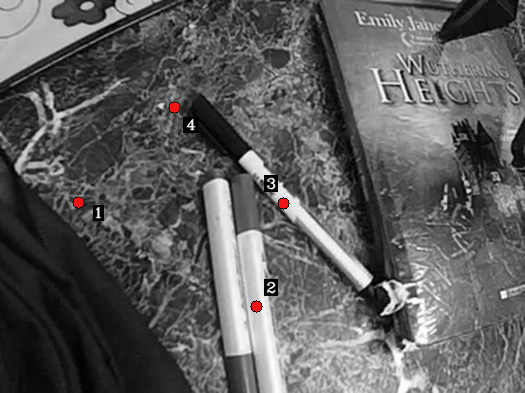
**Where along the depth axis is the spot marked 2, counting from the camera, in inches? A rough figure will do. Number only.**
9

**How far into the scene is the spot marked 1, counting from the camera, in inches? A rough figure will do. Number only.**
9

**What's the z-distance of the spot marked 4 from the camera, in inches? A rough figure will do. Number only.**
10

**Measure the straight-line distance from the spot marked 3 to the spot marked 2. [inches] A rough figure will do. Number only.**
2

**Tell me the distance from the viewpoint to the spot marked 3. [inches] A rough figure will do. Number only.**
10

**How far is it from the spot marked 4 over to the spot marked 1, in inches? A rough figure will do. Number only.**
3

